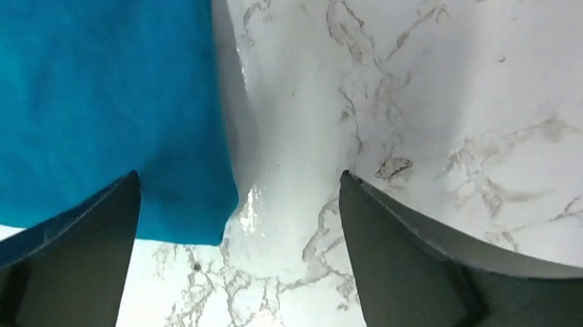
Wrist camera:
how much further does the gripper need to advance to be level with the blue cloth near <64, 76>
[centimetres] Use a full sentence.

The remaining forward travel before the fingers are even with the blue cloth near <64, 76> is 3.7cm.

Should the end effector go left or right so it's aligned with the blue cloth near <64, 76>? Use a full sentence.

Relative to the gripper, the blue cloth near <64, 76> is on the left.

